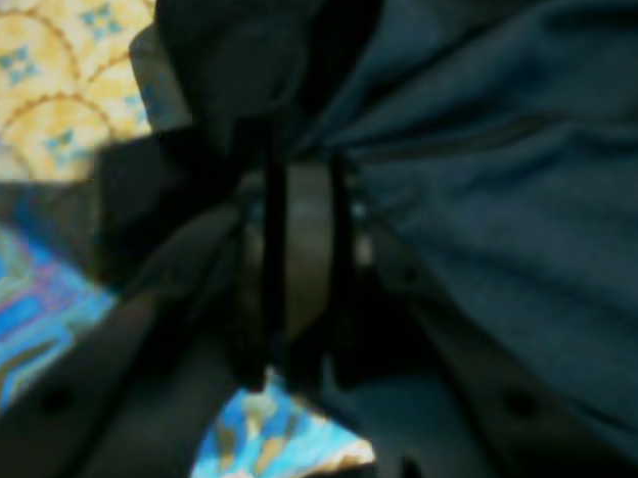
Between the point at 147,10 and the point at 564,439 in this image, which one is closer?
the point at 564,439

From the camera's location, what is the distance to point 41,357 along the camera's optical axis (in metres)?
0.175

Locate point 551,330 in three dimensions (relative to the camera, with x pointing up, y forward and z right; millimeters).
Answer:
(-30, 184, 75)

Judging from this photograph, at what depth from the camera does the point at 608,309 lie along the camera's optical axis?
18.5 centimetres

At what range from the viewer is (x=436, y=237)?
0.574 feet

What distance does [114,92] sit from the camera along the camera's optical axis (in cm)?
17.3

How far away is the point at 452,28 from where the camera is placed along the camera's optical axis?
17.5cm

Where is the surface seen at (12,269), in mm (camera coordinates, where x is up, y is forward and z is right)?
(-9, 172, -96)

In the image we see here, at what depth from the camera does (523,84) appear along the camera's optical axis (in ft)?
0.590

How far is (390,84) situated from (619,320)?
4.24 inches

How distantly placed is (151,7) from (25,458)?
0.504 feet

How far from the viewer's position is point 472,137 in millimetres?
178

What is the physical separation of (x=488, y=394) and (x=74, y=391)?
0.160 ft

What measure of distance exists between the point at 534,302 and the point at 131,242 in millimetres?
131

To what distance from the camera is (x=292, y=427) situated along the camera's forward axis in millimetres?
192

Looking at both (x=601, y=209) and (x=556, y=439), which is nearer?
(x=556, y=439)

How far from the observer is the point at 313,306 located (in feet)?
0.327

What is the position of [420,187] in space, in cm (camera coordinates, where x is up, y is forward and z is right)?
(1.6, 17.2, 3.1)

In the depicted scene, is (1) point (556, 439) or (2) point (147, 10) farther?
(2) point (147, 10)

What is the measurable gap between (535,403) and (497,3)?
0.493 ft

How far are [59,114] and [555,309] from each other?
0.559 feet
